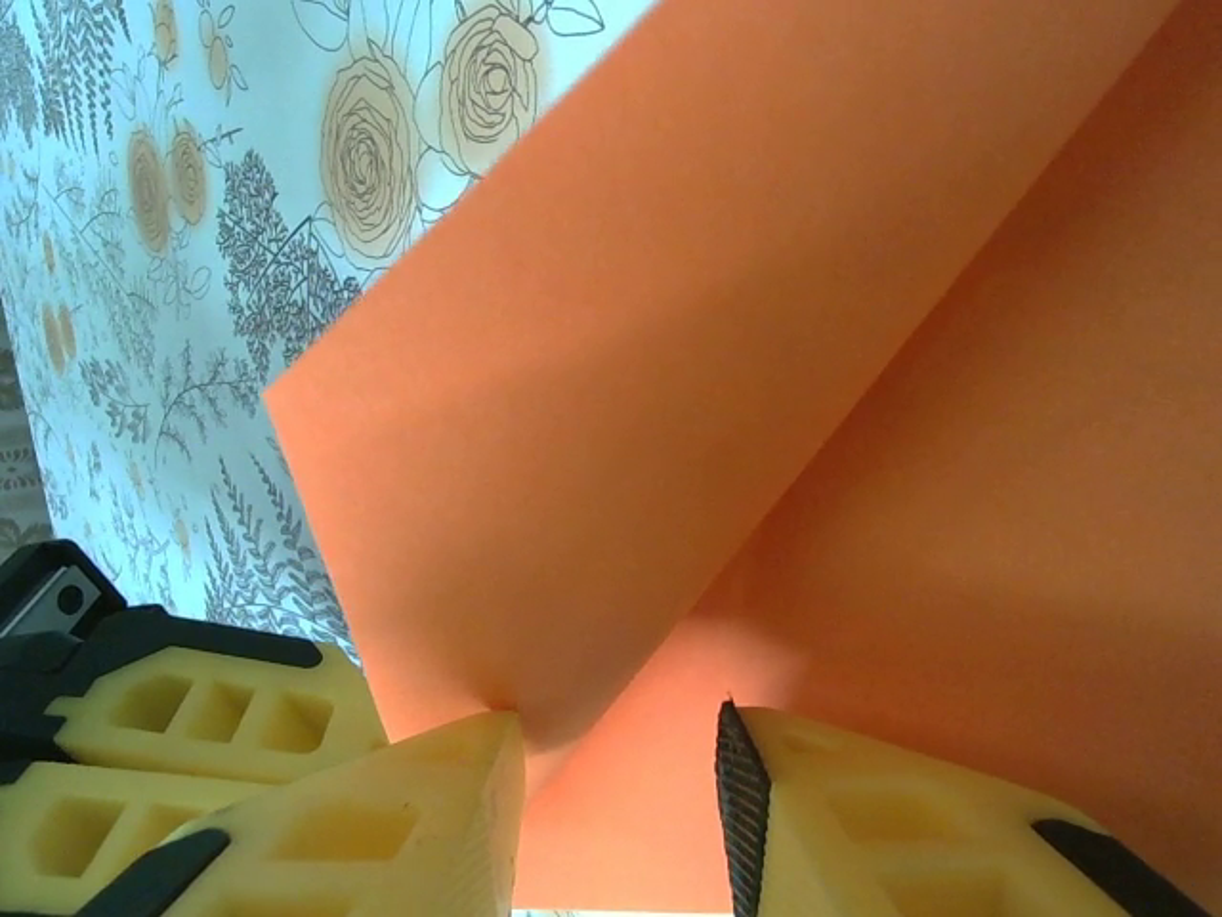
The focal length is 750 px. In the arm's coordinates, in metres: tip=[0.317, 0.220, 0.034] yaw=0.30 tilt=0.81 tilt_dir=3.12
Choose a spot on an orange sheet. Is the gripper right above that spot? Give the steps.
Orange sheet: pixel (566, 405)
Where the gripper would land: (727, 681)
Gap right in the picture ≈ 0.001 m
Gap up in the picture ≈ 0.043 m
Picture right, in the arm's axes = (cos(yaw), sin(yaw)) = (cos(0.30), sin(0.30)) = (0.955, 0.296)
Picture up, in the arm's axes = (-sin(yaw), cos(yaw)) = (-0.296, 0.955)
Move = gap right × picture right + gap up × picture up = 0.001 × (0.955, 0.296) + 0.043 × (-0.296, 0.955) = (-0.012, 0.041) m
Goal = tip + move = (0.317, 0.220) + (-0.012, 0.041) = (0.305, 0.261) m
Distance to move = √((-0.012)² + 0.041²) = 0.043 m
Lined up (within 0.02 m)? 0.043 ≥ 0.02, so no
